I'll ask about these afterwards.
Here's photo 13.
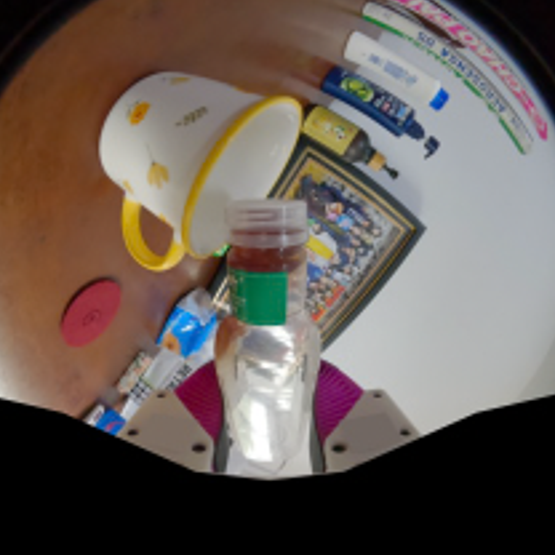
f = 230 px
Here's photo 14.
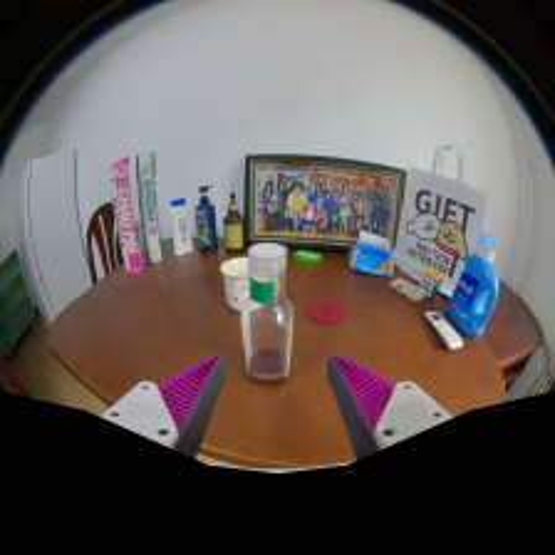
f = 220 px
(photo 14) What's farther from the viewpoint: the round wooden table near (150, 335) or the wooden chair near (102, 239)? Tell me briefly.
The wooden chair.
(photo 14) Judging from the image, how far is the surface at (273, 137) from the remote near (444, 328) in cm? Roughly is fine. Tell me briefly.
That's roughly 81 cm.
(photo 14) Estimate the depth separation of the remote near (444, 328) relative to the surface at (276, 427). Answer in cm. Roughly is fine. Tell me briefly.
That's about 14 cm.
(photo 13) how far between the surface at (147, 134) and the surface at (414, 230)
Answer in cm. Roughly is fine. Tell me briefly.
The distance is about 52 cm.
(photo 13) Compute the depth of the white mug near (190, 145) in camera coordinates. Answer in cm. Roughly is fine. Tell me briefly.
7 cm or so.
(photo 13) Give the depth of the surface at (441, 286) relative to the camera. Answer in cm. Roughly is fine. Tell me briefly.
Approximately 52 cm.
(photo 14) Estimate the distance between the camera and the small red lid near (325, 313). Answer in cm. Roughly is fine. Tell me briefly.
46 cm.
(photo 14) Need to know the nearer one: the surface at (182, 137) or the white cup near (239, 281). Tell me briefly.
Should be the white cup near (239, 281).
